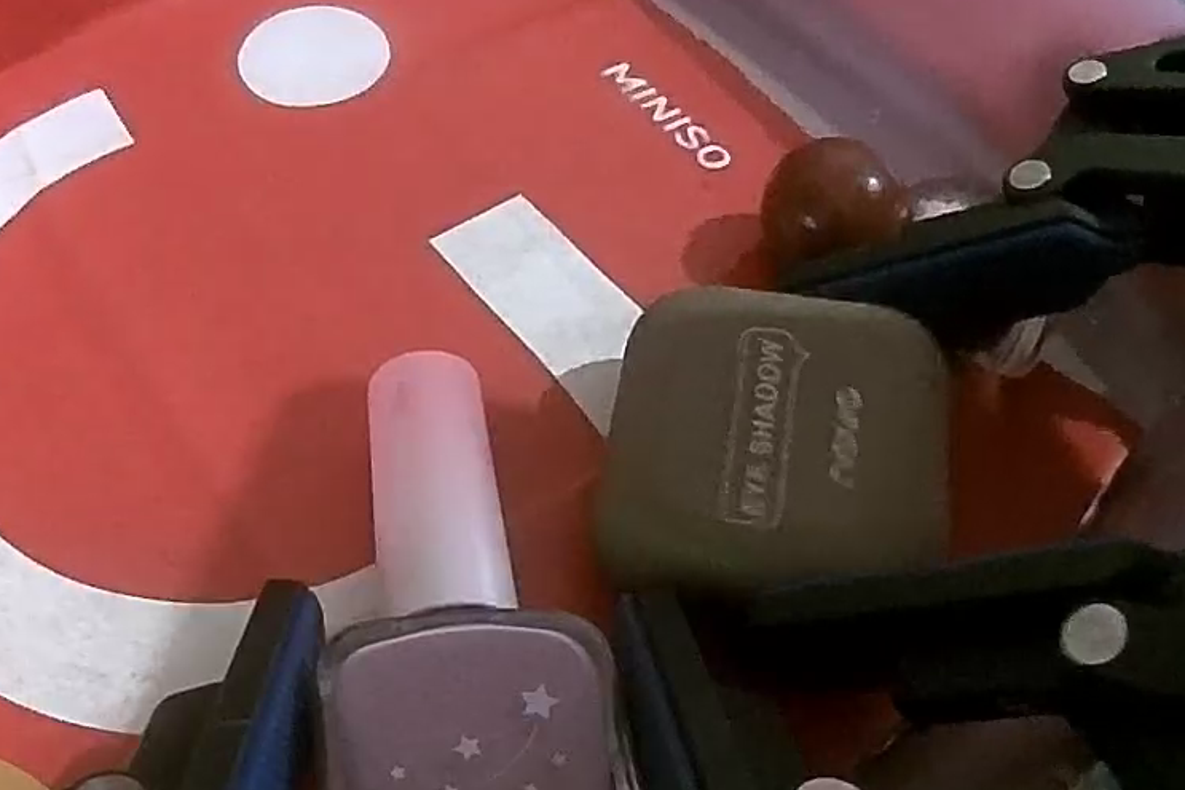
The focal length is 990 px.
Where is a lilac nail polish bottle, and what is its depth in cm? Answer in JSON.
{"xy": [474, 758], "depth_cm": 9.7}
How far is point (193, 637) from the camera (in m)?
0.125
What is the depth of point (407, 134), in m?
0.188
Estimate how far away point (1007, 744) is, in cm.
10.0
